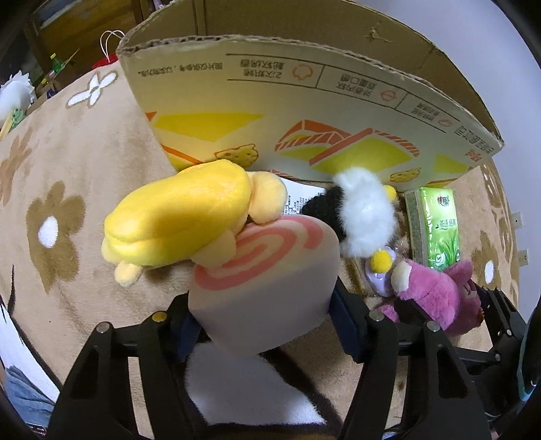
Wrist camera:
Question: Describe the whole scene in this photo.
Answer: A black gripper holds a pale object with reddish stripes above a beige, flower-patterned fabric surface. Around it are soft toys in yellow and purple, a white fluffy thing and a small green package. An open cardboard box stands behind them.

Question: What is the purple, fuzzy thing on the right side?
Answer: A plush toy

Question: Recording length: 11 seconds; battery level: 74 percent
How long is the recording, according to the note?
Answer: The recording is 11 seconds long.

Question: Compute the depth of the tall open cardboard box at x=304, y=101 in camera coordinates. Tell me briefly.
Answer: About 7.9 cm.

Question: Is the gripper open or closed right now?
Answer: Closed around an object

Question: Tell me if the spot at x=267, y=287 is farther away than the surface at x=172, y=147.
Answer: no

